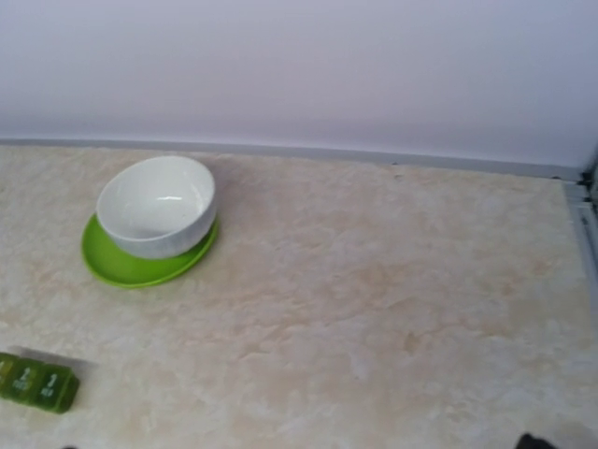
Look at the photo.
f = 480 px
(1) Can you tell if the surface at (220,28) is more than 100 centimetres away from the camera?
Solution: no
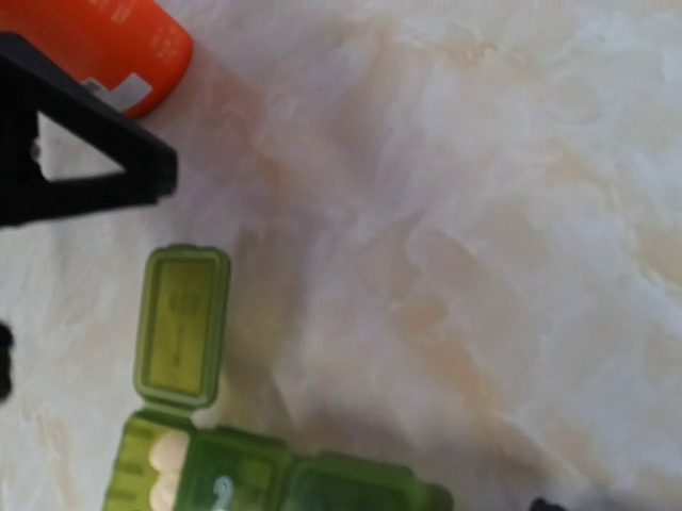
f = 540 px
(2) Can you tell if the surface at (345,125) is more than 9 centimetres away from the camera?
Solution: yes
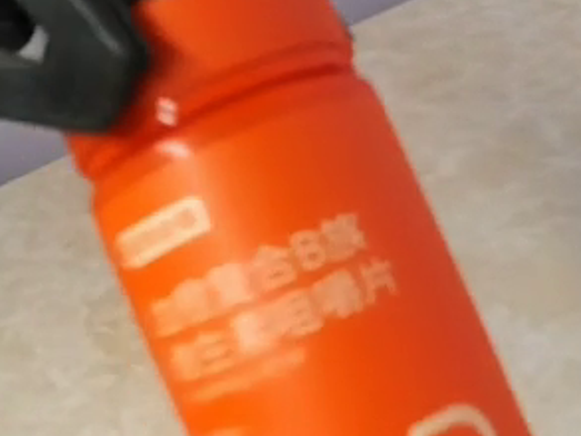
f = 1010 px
(3) Can you tell if the surface at (474,24) is more than 90 centimetres away from the camera?
Solution: no
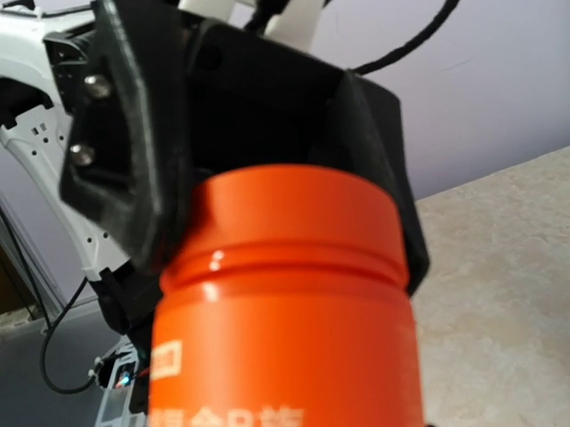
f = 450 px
(4) Can you tell if the surface at (248,334) is more than 4.8 centimetres away from the camera?
Solution: yes
